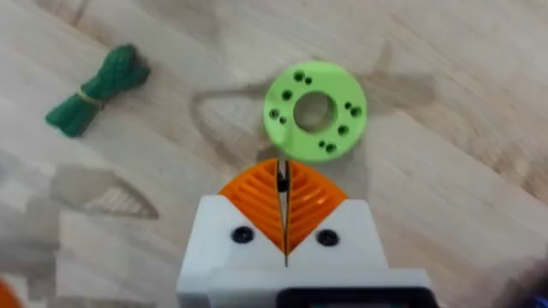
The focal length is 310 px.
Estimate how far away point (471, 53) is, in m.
0.280
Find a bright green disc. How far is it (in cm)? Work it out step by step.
Location: (311, 77)
Edges: (264, 111), (366, 111)
Span in pixels = 366 - 264 = 102 px
Real span ≈ 8.7 cm
Distance from the camera = focal length · real span / span in pixels = 310 · 8.7 / 102 = 26.4 cm
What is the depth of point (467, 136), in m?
0.292
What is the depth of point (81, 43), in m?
0.278
